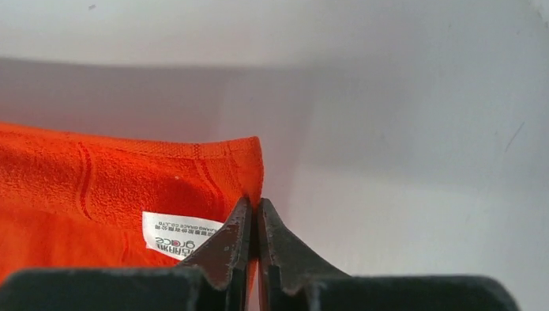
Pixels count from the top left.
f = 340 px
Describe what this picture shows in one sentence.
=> A black gripper is at the corner of a red-orange cloth with a white label, lying on a plain pale surface.
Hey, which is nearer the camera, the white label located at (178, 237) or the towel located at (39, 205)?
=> The white label
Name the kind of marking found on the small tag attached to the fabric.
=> Dark printed text
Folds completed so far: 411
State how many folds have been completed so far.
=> 411 folds
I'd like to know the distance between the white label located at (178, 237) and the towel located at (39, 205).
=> 12.0cm
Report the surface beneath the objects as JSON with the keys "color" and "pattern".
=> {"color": "light grey", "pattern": "plain"}
